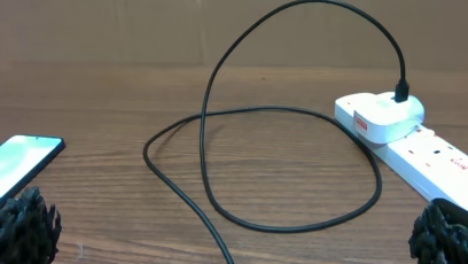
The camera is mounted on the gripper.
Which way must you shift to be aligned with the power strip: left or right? Right.
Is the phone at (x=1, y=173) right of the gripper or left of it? Left.
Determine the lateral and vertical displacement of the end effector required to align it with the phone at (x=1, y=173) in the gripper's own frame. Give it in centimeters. Left 26.3 cm, down 18.5 cm.
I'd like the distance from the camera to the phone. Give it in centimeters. 39.6 cm.
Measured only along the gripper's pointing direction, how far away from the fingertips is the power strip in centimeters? 20.2 cm.
